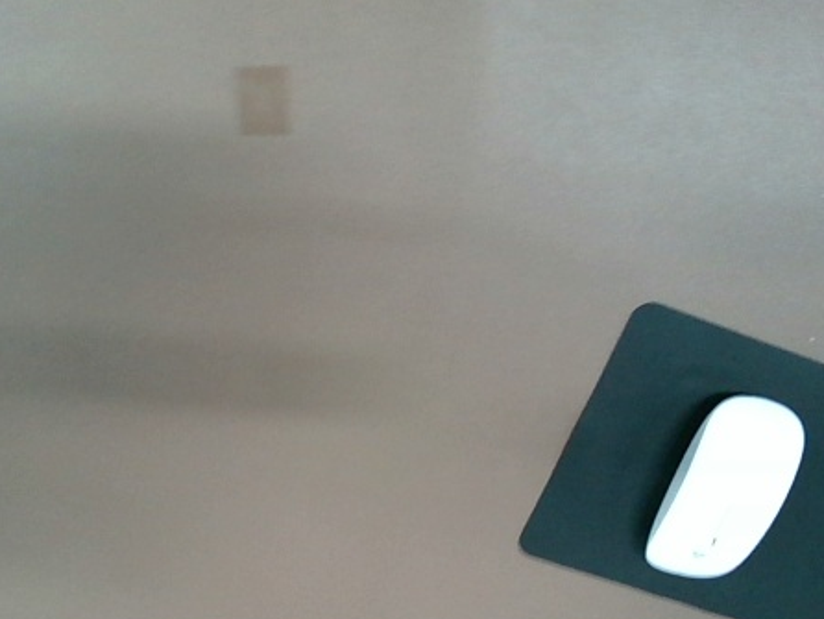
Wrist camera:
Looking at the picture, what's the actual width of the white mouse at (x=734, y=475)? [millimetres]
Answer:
59
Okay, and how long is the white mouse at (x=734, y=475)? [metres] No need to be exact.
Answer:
0.11
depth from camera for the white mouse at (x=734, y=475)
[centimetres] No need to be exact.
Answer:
38
